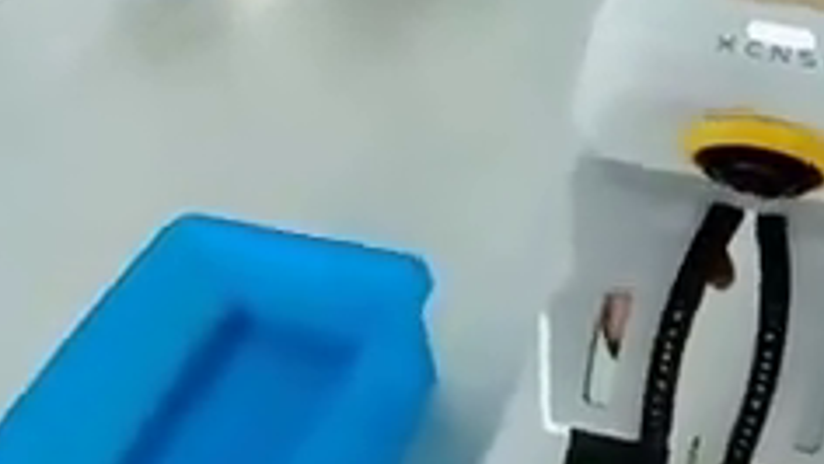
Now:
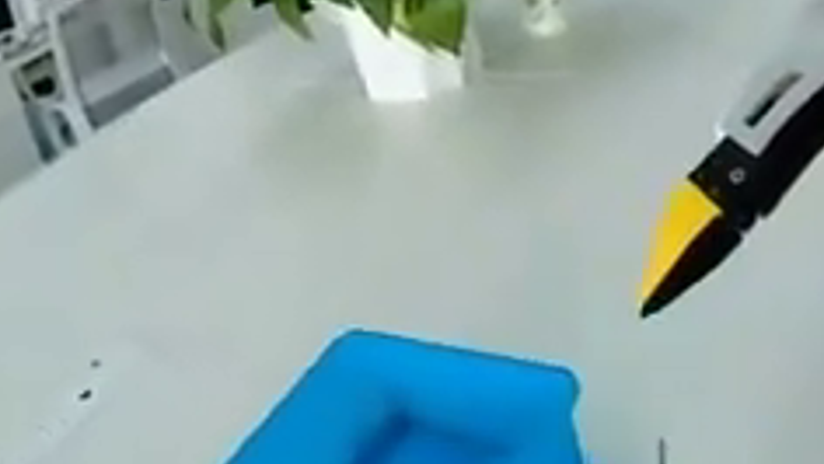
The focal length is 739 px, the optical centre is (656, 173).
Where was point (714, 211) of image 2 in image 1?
moved
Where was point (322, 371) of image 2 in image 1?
[154, 260]
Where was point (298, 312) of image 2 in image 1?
[134, 204]
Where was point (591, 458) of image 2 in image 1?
[442, 360]
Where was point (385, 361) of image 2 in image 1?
[222, 249]
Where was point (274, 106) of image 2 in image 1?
out of view
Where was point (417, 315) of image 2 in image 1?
[258, 207]
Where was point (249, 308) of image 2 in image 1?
[84, 201]
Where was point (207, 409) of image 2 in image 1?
[35, 311]
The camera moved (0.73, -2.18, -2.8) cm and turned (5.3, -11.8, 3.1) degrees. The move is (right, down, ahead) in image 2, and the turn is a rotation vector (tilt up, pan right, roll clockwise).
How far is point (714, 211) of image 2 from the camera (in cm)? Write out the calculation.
Same point in image 1: it moved, so can't triangulate
Depth ≈ 25.5 cm
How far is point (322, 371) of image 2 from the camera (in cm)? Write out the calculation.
Same point in image 1: (154, 260)
Lens distortion: too large to triangulate
Depth ≈ 29.0 cm
